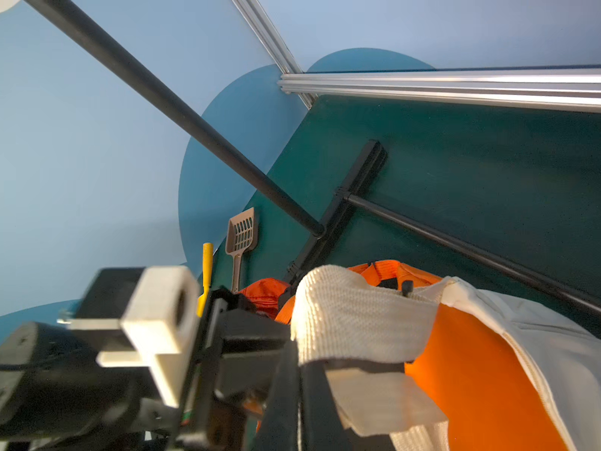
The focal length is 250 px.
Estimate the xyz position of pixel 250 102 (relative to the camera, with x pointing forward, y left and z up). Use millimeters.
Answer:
(650, 133, 304)

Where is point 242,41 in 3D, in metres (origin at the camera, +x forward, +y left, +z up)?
(0.584, 0.139, 0.412)

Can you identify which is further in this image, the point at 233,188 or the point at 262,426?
the point at 233,188

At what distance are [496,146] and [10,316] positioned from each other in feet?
3.095

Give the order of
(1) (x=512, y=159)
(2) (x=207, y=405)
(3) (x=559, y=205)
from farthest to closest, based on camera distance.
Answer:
(1) (x=512, y=159), (3) (x=559, y=205), (2) (x=207, y=405)

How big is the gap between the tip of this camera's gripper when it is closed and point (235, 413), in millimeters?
90

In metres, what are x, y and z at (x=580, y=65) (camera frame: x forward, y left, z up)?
(0.314, -0.341, 0.182)

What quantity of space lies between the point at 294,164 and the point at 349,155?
6.04 inches

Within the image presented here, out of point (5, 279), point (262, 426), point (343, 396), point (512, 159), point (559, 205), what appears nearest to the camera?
point (262, 426)

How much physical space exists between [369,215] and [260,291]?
231 millimetres

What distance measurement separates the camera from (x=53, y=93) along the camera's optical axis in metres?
0.425

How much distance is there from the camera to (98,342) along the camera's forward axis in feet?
0.367

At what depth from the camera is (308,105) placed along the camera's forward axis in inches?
29.15

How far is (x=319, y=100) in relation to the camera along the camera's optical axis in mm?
699

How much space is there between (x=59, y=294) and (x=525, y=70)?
36.22 inches

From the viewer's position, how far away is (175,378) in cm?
14.1

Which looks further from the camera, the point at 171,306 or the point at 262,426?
the point at 171,306

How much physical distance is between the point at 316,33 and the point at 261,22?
0.143 m

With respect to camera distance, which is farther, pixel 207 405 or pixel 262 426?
pixel 207 405

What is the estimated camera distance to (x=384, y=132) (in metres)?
0.522

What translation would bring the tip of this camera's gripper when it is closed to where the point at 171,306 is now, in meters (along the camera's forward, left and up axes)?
(0.014, 0.058, 0.015)

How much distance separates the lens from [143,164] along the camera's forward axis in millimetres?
554

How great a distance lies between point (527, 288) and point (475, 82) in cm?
27.1

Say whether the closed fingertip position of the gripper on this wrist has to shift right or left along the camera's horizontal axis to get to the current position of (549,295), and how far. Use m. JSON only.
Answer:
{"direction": "right", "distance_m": 0.269}

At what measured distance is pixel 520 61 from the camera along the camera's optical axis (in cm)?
34.9

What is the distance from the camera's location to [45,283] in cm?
51.8

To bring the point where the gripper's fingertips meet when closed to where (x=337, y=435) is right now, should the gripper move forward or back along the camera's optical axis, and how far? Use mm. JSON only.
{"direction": "back", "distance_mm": 37}
